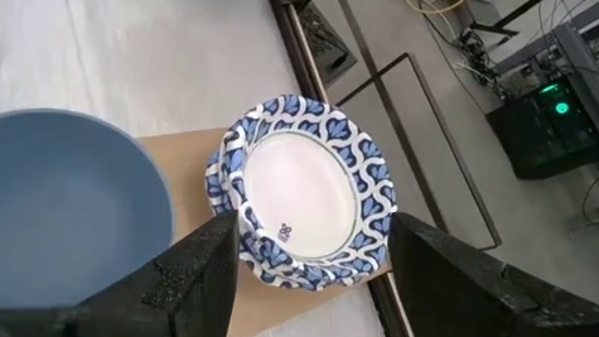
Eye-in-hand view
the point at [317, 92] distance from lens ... 22.2in
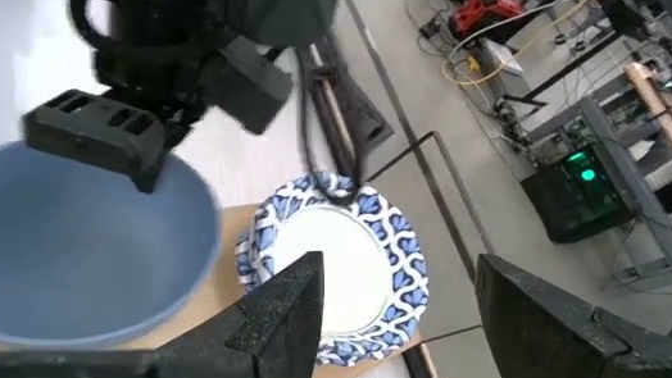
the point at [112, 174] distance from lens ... 12.0in
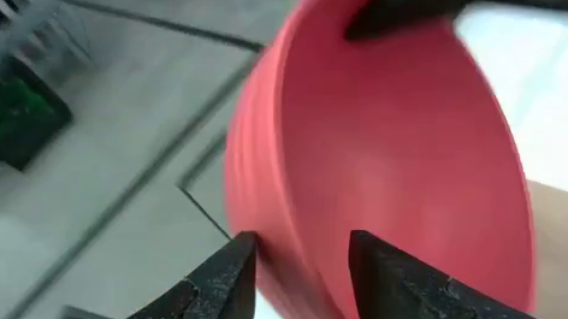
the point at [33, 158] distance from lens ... 90.8in
